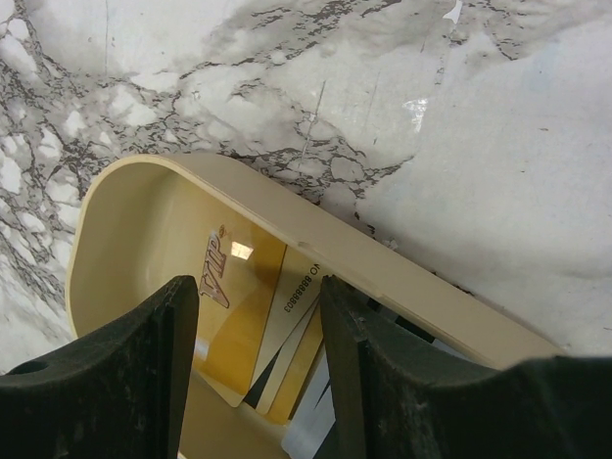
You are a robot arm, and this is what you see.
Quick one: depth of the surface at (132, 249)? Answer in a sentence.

The camera is 17.8 centimeters from the surface at (132, 249).

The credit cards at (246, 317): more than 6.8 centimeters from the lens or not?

yep

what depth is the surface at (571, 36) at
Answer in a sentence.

The depth is 12.0 centimeters.

